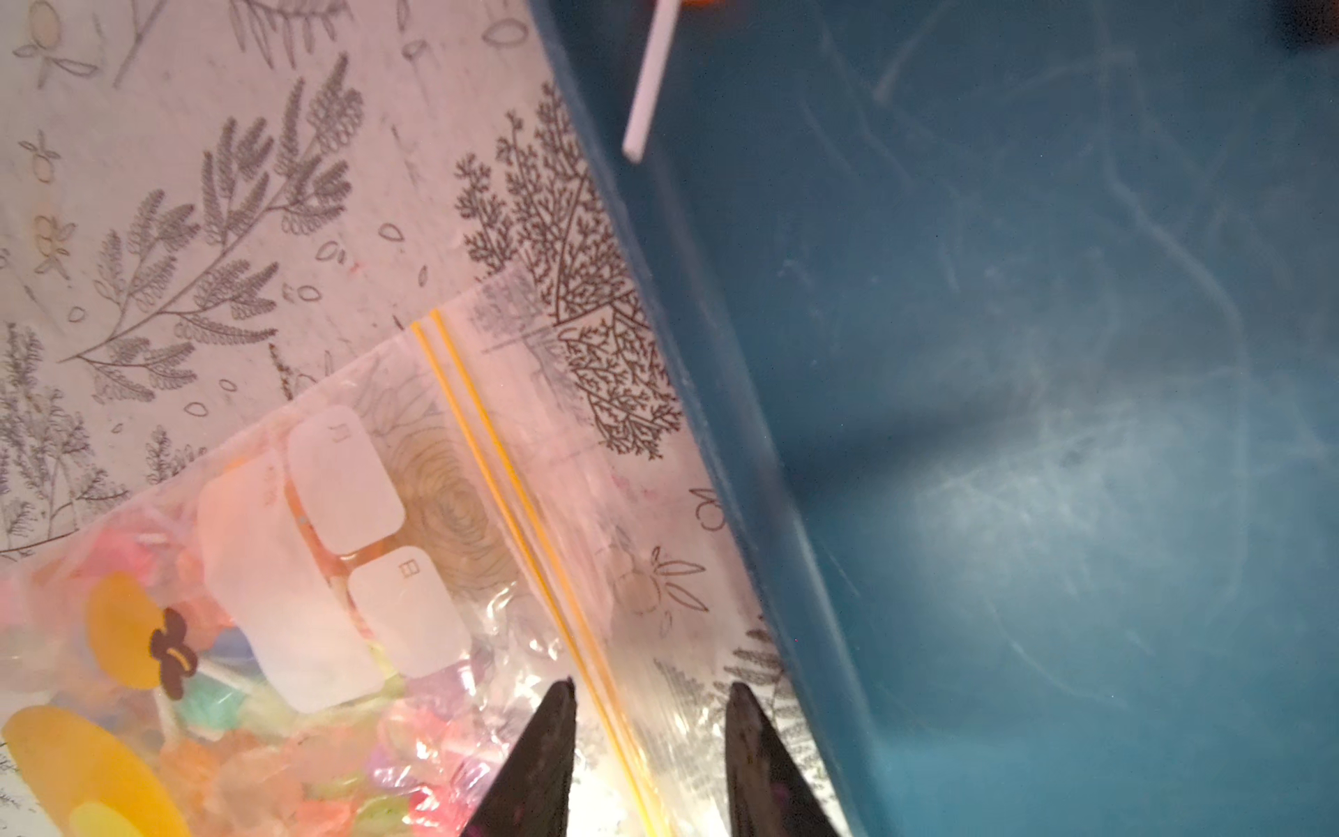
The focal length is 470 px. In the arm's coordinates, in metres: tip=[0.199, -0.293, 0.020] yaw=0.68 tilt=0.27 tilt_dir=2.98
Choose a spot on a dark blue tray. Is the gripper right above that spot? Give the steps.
Dark blue tray: pixel (978, 228)
Where the gripper would land: (660, 668)
Gap right in the image ≈ 0.047 m
Gap up in the image ≈ 0.083 m
Image right, in the arm's axes = (cos(yaw), sin(yaw)) = (cos(0.68), sin(0.68)) = (0.778, 0.629)
Image up, in the arm's axes = (-sin(yaw), cos(yaw)) = (-0.629, 0.778)
Move = gap right × image right + gap up × image up = 0.047 × (0.778, 0.629) + 0.083 × (-0.629, 0.778) = (-0.016, 0.094) m
Target = tip + move = (0.199, -0.293) + (-0.016, 0.094) = (0.183, -0.199) m
Distance to move = √((-0.016)² + 0.094²) = 0.095 m
Lined up (within 0.02 m)? 0.095 ≥ 0.02, so no
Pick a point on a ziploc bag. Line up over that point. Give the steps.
Ziploc bag: pixel (286, 658)
Where the gripper would land: (660, 668)
Gap right in the image ≈ -0.100 m
Gap up in the image ≈ -0.011 m, ignoring height (the point only appears above the landing spot because of the viewpoint)
Image right, in the arm's axes = (cos(yaw), sin(yaw)) = (cos(0.68), sin(0.68)) = (0.778, 0.629)
Image up, in the arm's axes = (-sin(yaw), cos(yaw)) = (-0.629, 0.778)
Move = gap right × image right + gap up × image up = -0.100 × (0.778, 0.629) + (-0.011) × (-0.629, 0.778) = (-0.071, -0.071) m
Target = tip + move = (0.199, -0.293) + (-0.071, -0.071) = (0.128, -0.364) m
Distance to move = √((-0.071)² + (-0.071)²) = 0.100 m
Already lined up (within 0.02 m)? 0.100 ≥ 0.02, so no
